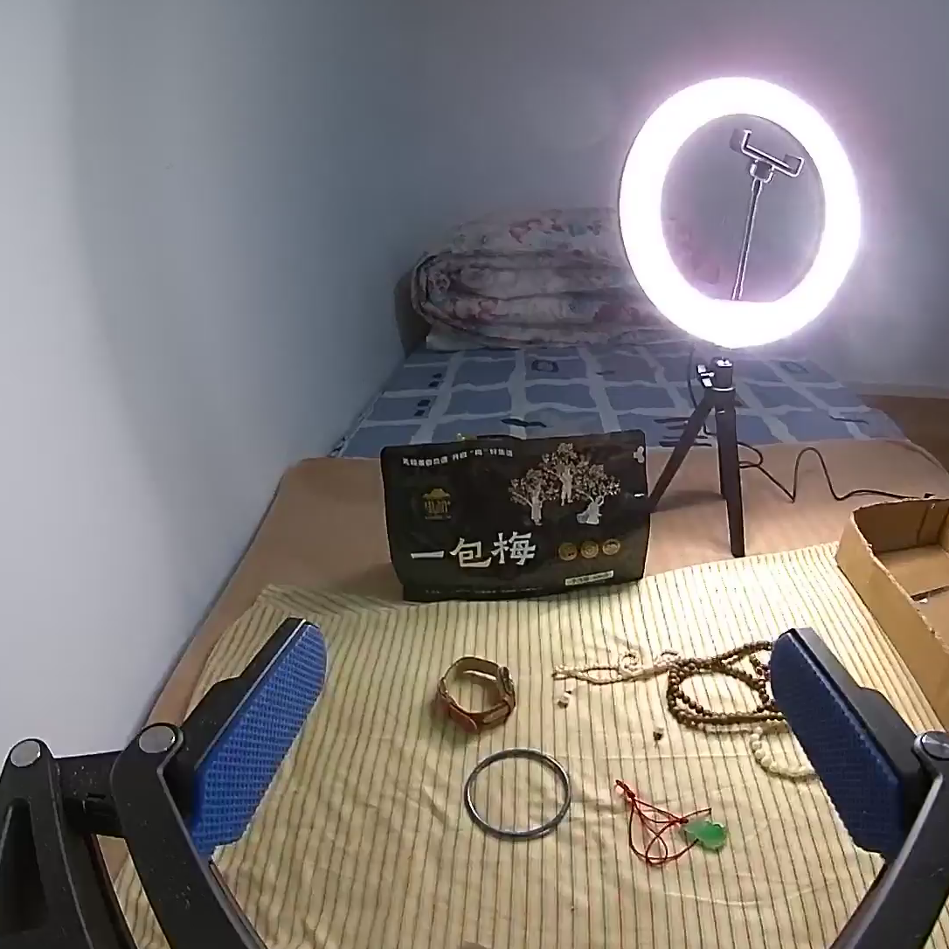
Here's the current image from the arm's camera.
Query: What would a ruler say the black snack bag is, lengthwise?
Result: 23.2 cm
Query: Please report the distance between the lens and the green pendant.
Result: 28.1 cm
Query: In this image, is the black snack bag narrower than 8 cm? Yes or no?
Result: no
